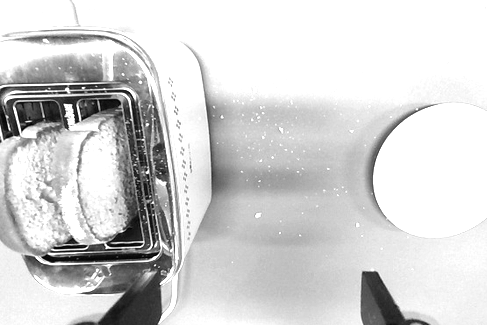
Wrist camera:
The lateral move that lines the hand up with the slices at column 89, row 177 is 14 cm to the left.
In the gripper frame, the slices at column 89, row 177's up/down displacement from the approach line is 3 cm up.
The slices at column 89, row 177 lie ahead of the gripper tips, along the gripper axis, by 10 cm.
